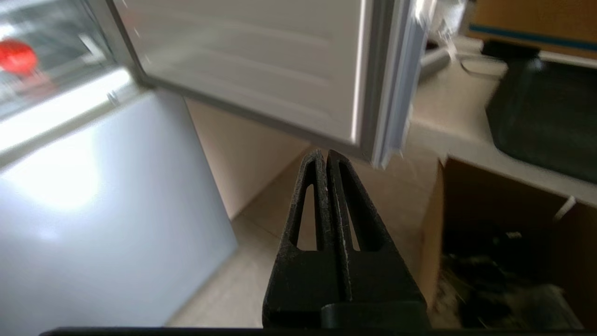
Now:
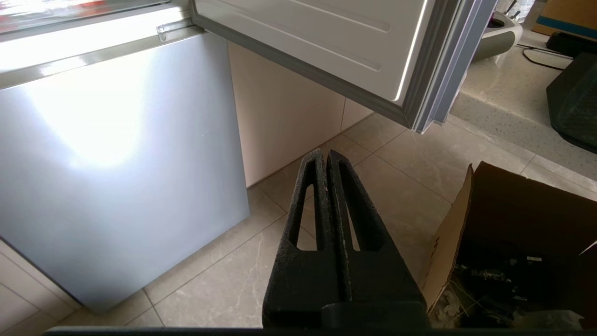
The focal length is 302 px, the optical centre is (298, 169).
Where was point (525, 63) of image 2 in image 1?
[464, 76]
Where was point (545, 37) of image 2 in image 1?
[479, 42]
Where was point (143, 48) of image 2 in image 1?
[98, 116]
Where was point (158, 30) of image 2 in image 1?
[109, 95]
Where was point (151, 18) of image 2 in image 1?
[101, 85]
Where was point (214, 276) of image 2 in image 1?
[214, 315]
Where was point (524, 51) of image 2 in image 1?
[461, 61]
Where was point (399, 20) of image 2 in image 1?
[339, 72]
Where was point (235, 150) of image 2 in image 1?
[212, 190]
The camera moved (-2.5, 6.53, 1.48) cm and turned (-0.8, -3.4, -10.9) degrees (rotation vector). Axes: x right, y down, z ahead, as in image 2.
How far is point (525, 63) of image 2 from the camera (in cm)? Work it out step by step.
Same point in image 1: (464, 76)
Lens distortion: small
Corrected for the turn = (464, 76) rotated by (0.8, 3.4, 10.9) degrees = (505, 104)
Disparity in y = 104 - 63 = 41 px
Pixels from centre = 104 - 169 = -65 px
Depth = (focal length * move down - pixels from centre * move ahead) / disparity = (302 * 6.53 - (-65) * 1.48) / 41 = (1972.06 - (-96.2)) / 41 = 2068.26 / 41 = 50.4 cm
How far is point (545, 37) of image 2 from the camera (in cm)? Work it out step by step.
Same point in image 1: (479, 42)
Lens distortion: small
Corrected for the turn = (479, 42) rotated by (0.8, 3.4, 10.9) degrees = (528, 72)
Disparity in y = 72 - 37 = 35 px
Pixels from centre = 72 - 169 = -97 px
Depth = (focal length * move down - pixels from centre * move ahead) / disparity = (302 * 6.53 - (-97) * 1.48) / 35 = (1972.06 - (-143.56)) / 35 = 2115.62 / 35 = 60.4 cm
